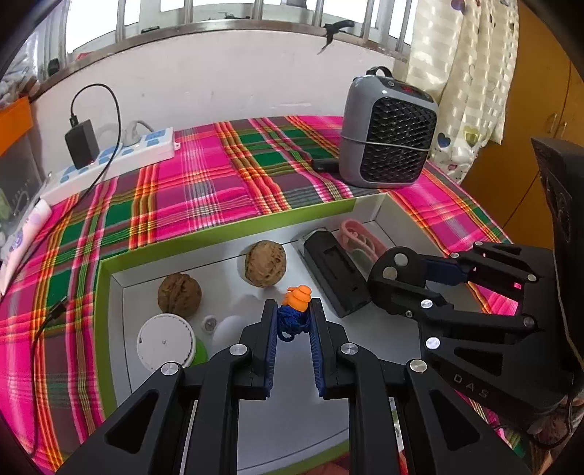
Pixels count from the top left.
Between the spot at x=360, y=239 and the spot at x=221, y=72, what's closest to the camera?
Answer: the spot at x=360, y=239
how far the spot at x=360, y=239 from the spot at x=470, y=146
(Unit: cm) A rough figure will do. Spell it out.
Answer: seventy-three centimetres
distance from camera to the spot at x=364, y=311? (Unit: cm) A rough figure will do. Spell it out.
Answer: fifteen centimetres
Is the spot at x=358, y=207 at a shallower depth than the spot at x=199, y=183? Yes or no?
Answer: yes
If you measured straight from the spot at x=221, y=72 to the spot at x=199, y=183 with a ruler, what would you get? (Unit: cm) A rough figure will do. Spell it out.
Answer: twenty-nine centimetres
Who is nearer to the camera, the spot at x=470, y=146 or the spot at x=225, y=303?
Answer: the spot at x=225, y=303
